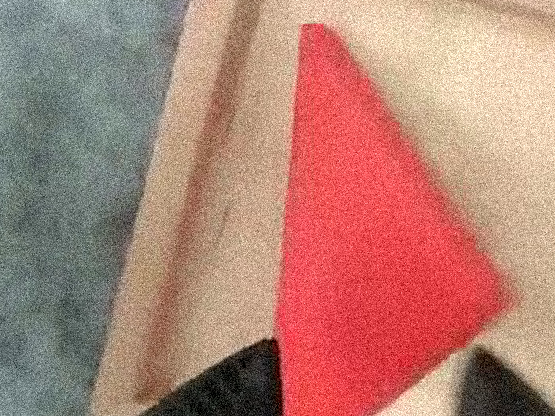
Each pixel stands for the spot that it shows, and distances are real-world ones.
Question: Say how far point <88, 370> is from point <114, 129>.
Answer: About 5.6 cm

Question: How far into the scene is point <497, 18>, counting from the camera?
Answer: About 13.7 cm

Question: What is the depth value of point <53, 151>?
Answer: About 16.6 cm

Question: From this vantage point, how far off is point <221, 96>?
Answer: About 15.0 cm

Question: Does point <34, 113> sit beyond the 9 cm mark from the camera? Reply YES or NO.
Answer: YES

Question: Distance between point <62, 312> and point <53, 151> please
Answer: About 3.6 cm

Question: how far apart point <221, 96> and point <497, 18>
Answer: About 5.7 cm

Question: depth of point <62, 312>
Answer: About 16.8 cm

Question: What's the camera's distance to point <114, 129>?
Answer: About 16.2 cm

